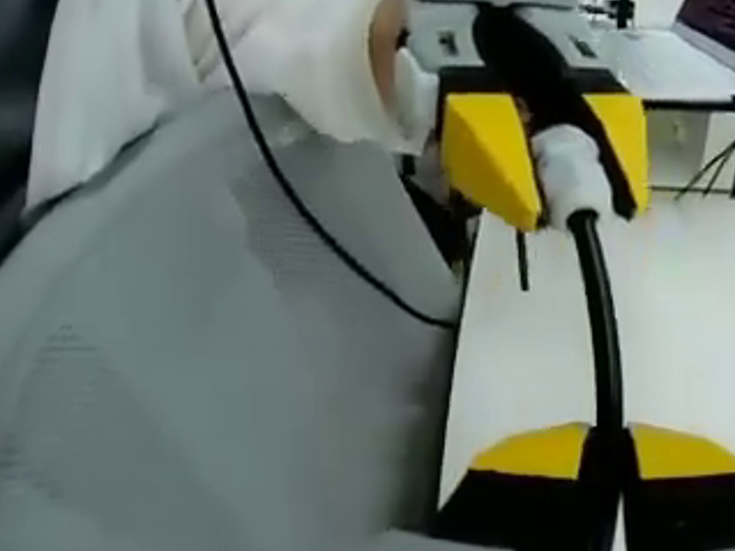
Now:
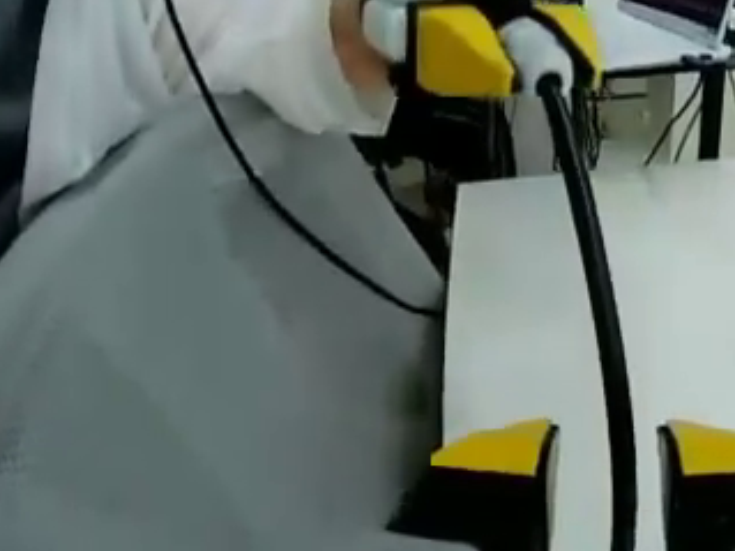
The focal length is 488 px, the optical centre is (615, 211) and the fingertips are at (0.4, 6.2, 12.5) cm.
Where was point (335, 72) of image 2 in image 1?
[370, 86]
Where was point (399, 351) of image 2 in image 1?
[409, 361]
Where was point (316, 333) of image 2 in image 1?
[327, 341]
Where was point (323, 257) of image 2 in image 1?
[341, 260]
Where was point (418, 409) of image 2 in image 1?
[423, 420]
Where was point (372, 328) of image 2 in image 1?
[383, 336]
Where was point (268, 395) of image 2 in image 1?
[273, 403]
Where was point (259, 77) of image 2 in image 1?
[293, 82]
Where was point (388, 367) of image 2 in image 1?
[396, 377]
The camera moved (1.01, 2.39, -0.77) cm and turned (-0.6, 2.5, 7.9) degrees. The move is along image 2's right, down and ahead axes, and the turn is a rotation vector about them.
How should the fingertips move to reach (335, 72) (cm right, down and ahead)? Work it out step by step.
In image 1: (370, 86)
Lens distortion: too large to triangulate
Estimated depth ≈ 24.0 cm
Right of the camera ≈ -16.2 cm
Down from the camera ≈ -8.0 cm
Offset = (right, down, depth) − fingertips = (-16.2, -8.0, 24.0) − (0.4, 6.2, 12.5) = (-16.6, -14.2, 11.5) cm
Between the fingers? no
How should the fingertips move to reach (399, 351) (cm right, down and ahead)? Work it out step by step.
In image 1: (409, 361)
Lens distortion: too large to triangulate
Estimated depth ≈ 32.0 cm
Right of the camera ≈ -15.7 cm
Down from the camera ≈ 10.2 cm
Offset = (right, down, depth) − fingertips = (-15.7, 10.2, 32.0) − (0.4, 6.2, 12.5) = (-16.1, 4.0, 19.5) cm
Between the fingers? no
